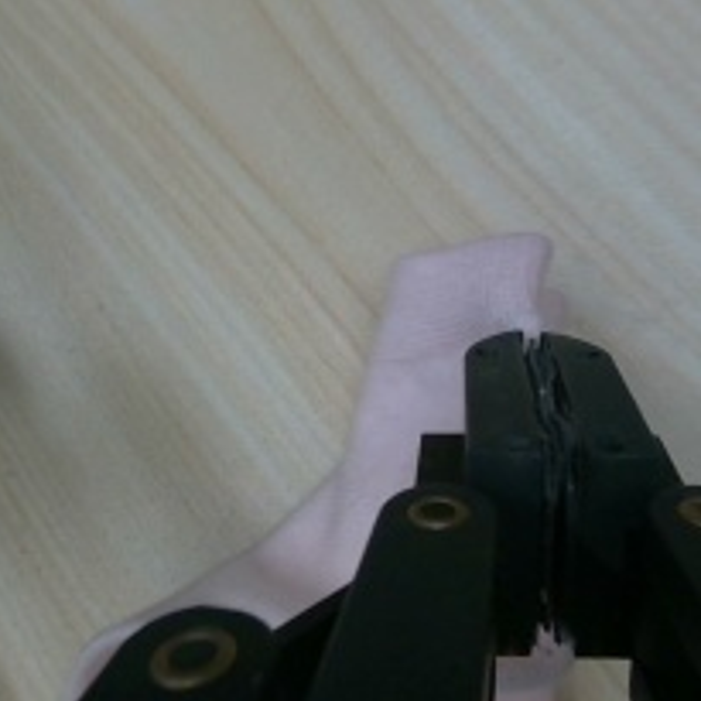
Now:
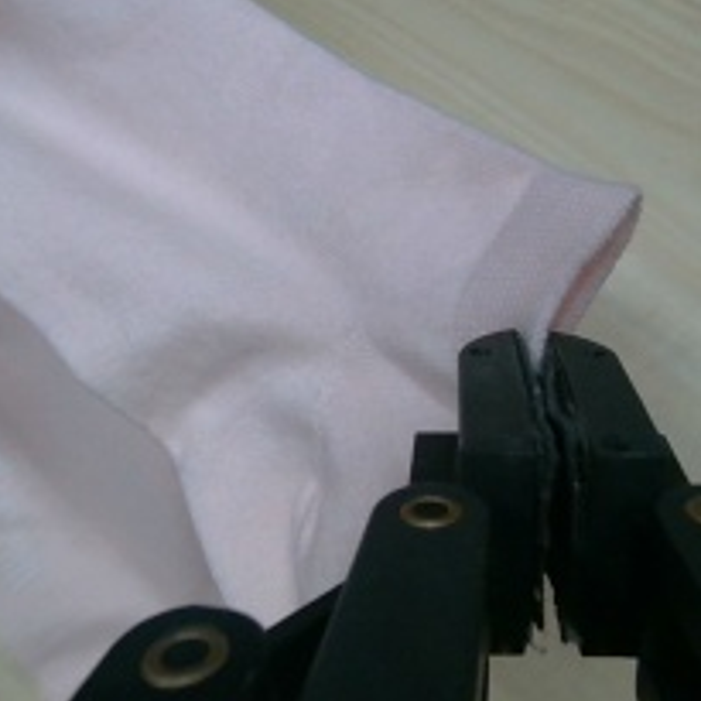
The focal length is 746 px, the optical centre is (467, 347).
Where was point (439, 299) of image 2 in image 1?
moved
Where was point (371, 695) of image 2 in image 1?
on the gripper
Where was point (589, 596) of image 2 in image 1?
on the gripper
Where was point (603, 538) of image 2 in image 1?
on the gripper
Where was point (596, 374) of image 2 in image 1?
on the gripper
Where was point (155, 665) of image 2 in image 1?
on the gripper
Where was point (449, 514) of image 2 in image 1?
on the gripper
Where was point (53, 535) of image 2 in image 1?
out of view
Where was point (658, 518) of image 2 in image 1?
on the gripper
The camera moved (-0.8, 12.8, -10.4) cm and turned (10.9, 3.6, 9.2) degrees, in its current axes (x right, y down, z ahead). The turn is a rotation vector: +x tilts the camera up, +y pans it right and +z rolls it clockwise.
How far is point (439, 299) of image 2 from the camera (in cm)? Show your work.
Same point in image 1: it moved, so can't triangulate
Estimated depth ≈ 11.1 cm
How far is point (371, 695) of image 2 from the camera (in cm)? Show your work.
Same point in image 1: it moves with the camera, so can't triangulate
Estimated depth ≈ 4.9 cm
